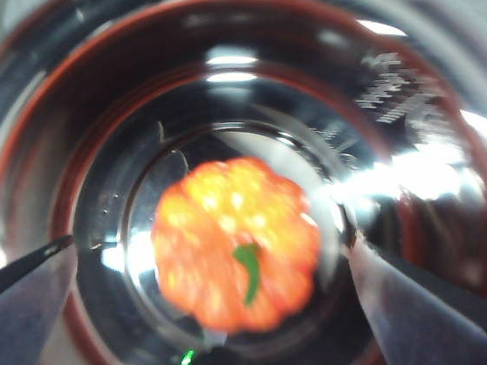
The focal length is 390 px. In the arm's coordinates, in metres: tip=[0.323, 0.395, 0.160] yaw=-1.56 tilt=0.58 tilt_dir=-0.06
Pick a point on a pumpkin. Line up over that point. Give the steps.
Pumpkin: at (234, 241)
Where the gripper would land: (211, 247)
Offset right in the picture: about 0.009 m
Offset up in the picture: about 0.002 m
Picture right, in the arm's axes = (cos(yaw), sin(yaw)) = (cos(-1.56), sin(-1.56)) = (0.011, -1.000)
Picture up, in the arm's axes = (-sin(yaw), cos(yaw)) = (1.000, 0.011)
Move = offset right * picture right + offset up * picture up = 0.009 * (0.011, -1.000) + 0.002 * (1.000, 0.011) = (0.002, -0.009) m
Target = tip + move = (0.323, 0.395) + (0.002, -0.009) = (0.325, 0.386) m
Length of the move = sqrt(0.002^2 + (-0.009)^2) = 0.009 m
Lined up to begin with (within 0.02 m)? 0.009 < 0.02, so yes
